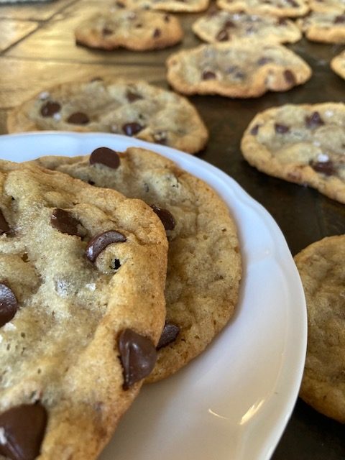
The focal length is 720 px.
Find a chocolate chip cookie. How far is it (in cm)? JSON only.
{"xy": [187, 244], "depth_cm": 21.0}
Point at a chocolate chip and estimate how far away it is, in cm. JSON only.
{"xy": [136, 356], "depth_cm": 16.1}
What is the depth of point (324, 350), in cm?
20.7
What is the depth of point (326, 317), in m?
0.214
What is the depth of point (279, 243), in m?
0.206
